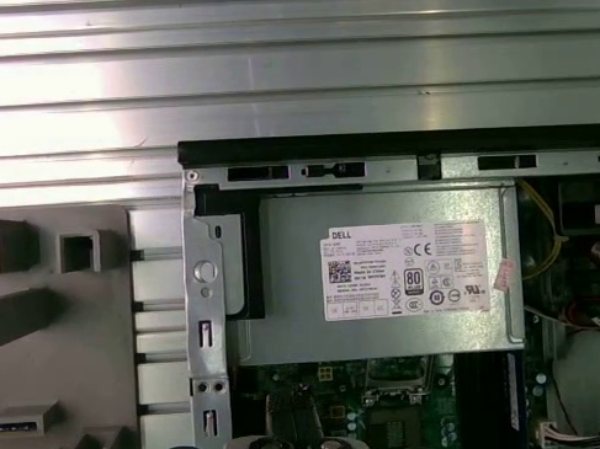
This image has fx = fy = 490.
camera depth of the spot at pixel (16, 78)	36.8 cm
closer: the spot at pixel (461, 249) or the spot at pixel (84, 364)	The spot at pixel (461, 249)
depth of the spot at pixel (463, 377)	37.6 cm
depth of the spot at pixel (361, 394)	36.6 cm
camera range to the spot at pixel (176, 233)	37.6 cm
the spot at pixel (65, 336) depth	36.0 cm
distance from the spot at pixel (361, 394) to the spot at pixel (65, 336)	22.8 cm
